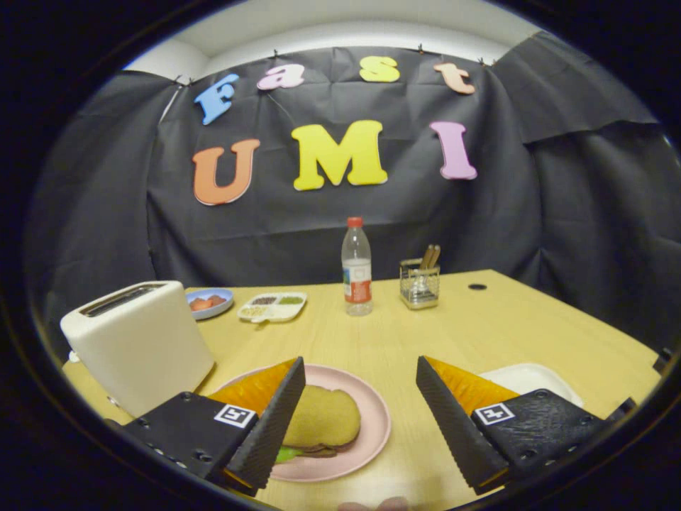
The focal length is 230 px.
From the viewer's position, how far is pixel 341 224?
2.823 ft

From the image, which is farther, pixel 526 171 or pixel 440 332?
pixel 526 171

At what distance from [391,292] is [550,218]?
84.6 cm

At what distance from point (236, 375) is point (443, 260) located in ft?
2.832

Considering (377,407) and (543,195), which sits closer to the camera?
(377,407)

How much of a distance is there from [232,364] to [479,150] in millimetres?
1180

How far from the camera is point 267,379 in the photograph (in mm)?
108

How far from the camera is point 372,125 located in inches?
31.19

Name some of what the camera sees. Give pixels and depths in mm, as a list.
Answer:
- bread (323,419): 166 mm
- pink plate (376,419): 174 mm

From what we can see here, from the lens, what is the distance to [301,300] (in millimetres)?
588

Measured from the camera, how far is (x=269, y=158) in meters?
0.819

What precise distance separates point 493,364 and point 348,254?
0.366m

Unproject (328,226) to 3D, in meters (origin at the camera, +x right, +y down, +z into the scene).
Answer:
(-0.048, -0.124, 0.860)

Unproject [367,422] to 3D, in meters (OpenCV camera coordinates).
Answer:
(0.020, 0.199, 0.173)

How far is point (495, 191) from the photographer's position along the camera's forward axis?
79.5 centimetres

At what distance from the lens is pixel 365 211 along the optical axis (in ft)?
2.801

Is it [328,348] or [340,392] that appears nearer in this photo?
[340,392]

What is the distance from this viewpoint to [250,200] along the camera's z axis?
2.748ft
